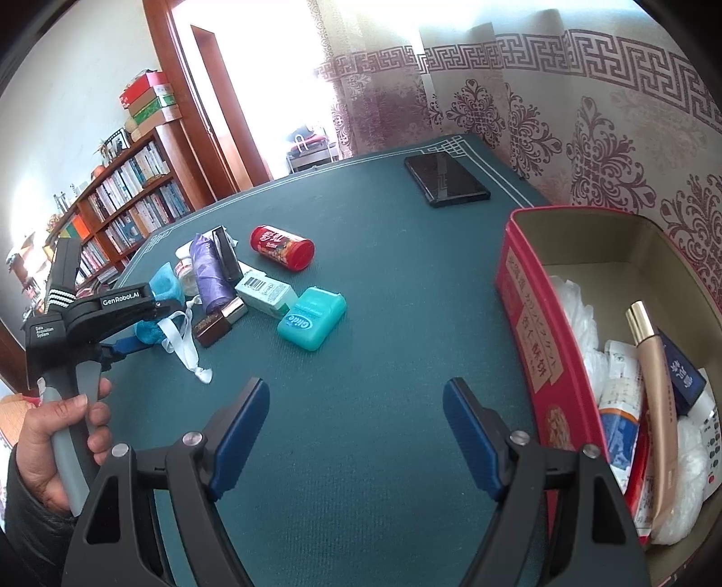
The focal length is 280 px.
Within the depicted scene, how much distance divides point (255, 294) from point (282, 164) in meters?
3.151

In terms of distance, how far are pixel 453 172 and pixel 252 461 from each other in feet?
1.295

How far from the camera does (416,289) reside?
225mm

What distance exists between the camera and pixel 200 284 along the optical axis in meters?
0.251

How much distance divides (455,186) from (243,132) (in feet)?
7.848

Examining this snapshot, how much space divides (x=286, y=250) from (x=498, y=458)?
25.2 centimetres

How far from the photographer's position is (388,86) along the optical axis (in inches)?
15.98

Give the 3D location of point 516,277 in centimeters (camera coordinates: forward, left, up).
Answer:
(15.5, -10.2, 2.1)

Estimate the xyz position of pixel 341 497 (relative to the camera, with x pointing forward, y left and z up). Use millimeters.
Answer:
(134, 8, -107)

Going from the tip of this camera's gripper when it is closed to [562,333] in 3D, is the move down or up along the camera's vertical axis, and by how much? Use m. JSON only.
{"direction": "up", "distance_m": 0.026}

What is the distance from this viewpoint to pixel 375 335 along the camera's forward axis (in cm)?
20.6

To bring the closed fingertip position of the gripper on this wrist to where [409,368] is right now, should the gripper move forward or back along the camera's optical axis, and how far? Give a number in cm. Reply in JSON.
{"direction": "forward", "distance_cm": 5.1}

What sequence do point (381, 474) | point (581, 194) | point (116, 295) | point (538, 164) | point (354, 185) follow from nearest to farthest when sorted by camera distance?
point (381, 474)
point (116, 295)
point (581, 194)
point (538, 164)
point (354, 185)

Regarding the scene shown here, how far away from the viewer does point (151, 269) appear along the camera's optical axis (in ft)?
1.376

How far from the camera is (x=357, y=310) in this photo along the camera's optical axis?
22.6 centimetres

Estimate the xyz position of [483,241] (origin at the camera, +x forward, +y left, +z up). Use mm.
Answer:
(242, -122, 66)

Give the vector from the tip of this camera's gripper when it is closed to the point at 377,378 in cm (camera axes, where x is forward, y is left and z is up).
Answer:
(5.3, -1.4, -0.9)

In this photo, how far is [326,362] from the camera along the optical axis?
0.200 meters

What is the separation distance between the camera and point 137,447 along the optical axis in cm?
18.0

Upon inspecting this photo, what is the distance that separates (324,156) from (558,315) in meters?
3.458

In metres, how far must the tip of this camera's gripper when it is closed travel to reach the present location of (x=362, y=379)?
0.056

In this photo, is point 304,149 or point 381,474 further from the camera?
point 304,149

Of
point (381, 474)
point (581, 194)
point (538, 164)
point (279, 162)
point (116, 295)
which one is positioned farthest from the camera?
point (279, 162)

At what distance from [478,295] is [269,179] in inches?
100.61

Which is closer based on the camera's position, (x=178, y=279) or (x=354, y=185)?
(x=178, y=279)

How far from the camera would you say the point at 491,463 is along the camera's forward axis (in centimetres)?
6.3

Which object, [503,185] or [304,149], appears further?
[304,149]
